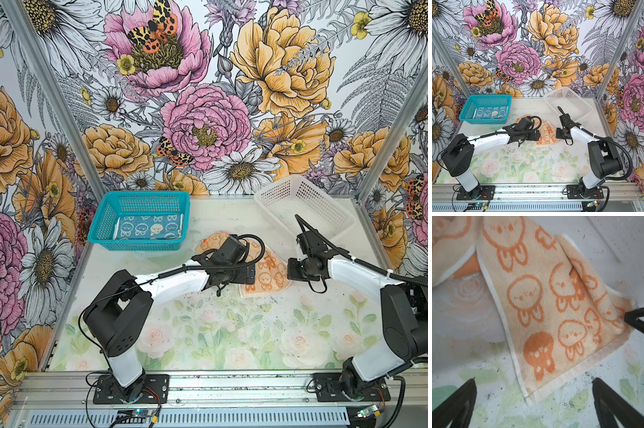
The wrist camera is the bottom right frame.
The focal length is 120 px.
Say the depth of the peach-orange towel at (535, 304). Reply in plain English.
=> 17 centimetres or so.
